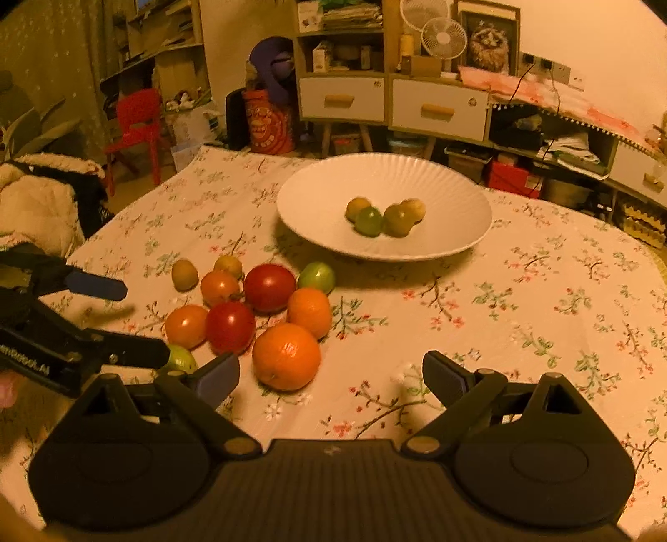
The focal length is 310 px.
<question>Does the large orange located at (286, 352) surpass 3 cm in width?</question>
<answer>Yes</answer>
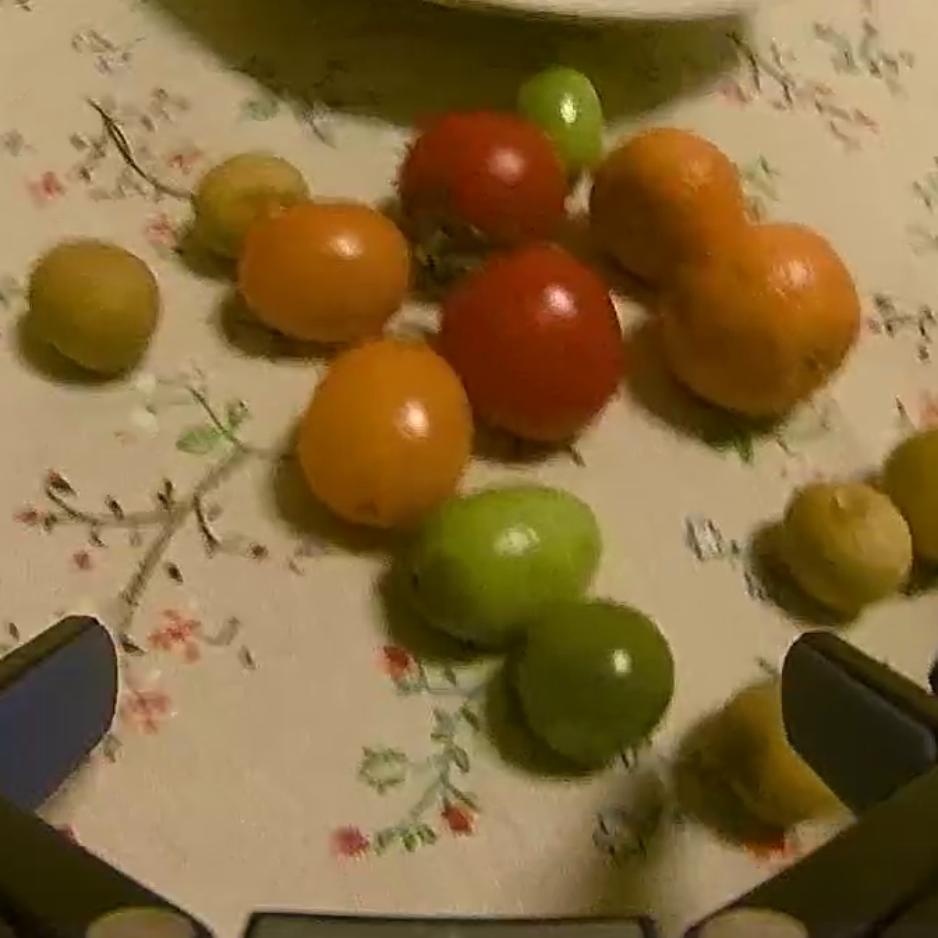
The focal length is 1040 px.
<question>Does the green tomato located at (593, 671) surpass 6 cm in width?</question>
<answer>No</answer>
